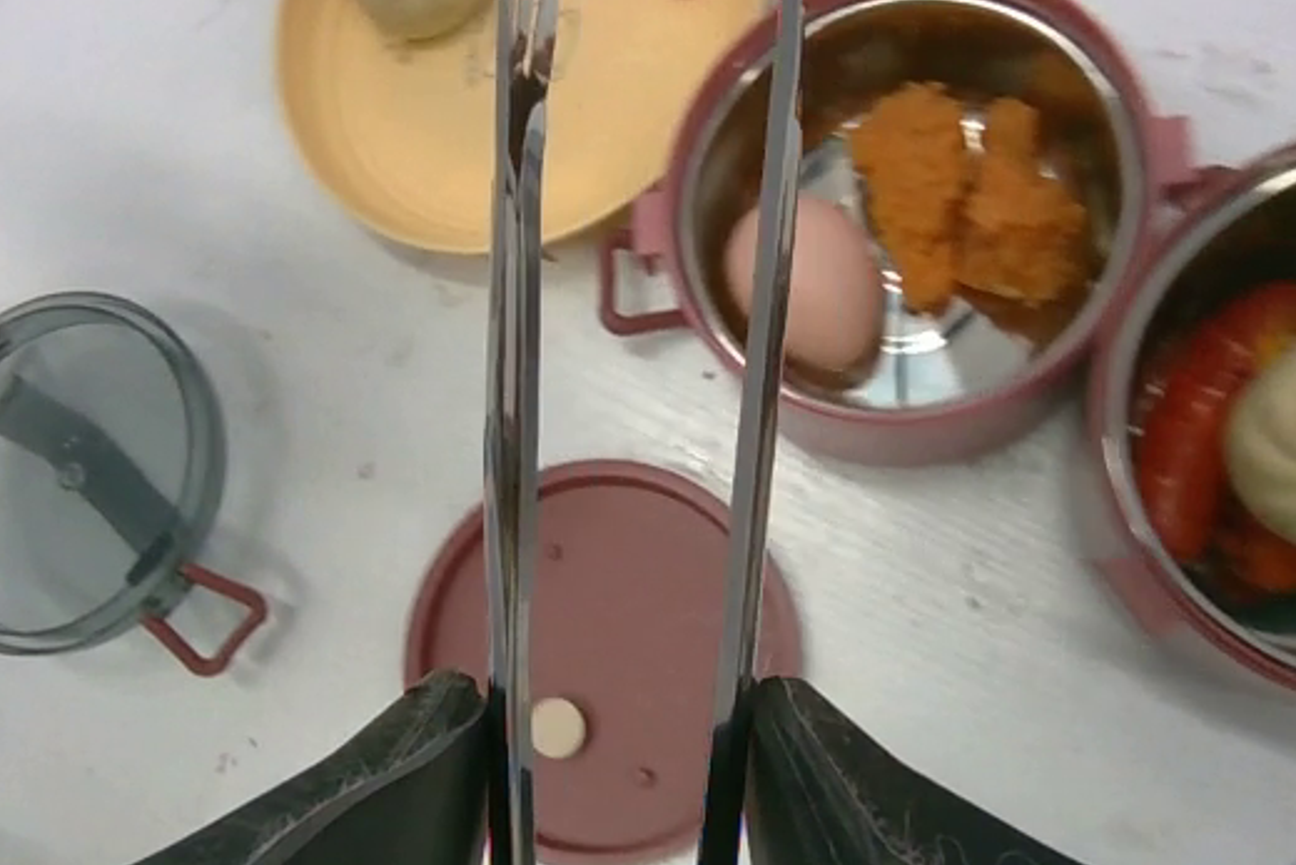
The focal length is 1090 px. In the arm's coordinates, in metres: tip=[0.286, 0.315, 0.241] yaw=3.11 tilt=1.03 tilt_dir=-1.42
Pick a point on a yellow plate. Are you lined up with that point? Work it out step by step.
Yellow plate: pixel (390, 103)
Spot straight below the gripper: (820, 695)
Offset right in the picture ≈ -0.168 m
Offset up in the picture ≈ 0.240 m
Picture right, in the arm's axes = (cos(yaw), sin(yaw)) = (cos(3.11), sin(3.11)) = (-1.000, 0.032)
Picture up, in the arm's axes = (-sin(yaw), cos(yaw)) = (-0.032, -1.000)
Move = offset right × picture right + offset up × picture up = -0.168 × (-1.000, 0.032) + 0.240 × (-0.032, -1.000) = (0.160, -0.245) m
Goal = tip + move = (0.286, 0.315) + (0.160, -0.245) = (0.446, 0.070) m
Distance to move = √(0.160² + (-0.245)²) = 0.293 m
Lined up (within 0.02 m)? 0.293 ≥ 0.02, so no
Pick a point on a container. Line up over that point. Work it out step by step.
Container: pixel (58, 459)
Spot straight below the gripper: (820, 695)
Offset right in the picture ≈ -0.321 m
Offset up in the picture ≈ 0.100 m
Picture right, in the arm's axes = (cos(yaw), sin(yaw)) = (cos(3.11), sin(3.11)) = (-1.000, 0.032)
Picture up, in the arm's axes = (-sin(yaw), cos(yaw)) = (-0.032, -1.000)
Move = offset right × picture right + offset up × picture up = -0.321 × (-1.000, 0.032) + 0.100 × (-0.032, -1.000) = (0.318, -0.110) m
Goal = tip + move = (0.286, 0.315) + (0.318, -0.110) = (0.604, 0.205) m
Distance to move = √(0.318² + (-0.110)²) = 0.336 m
Lined up before the move (within 0.02 m)? 0.336 ≥ 0.02, so no
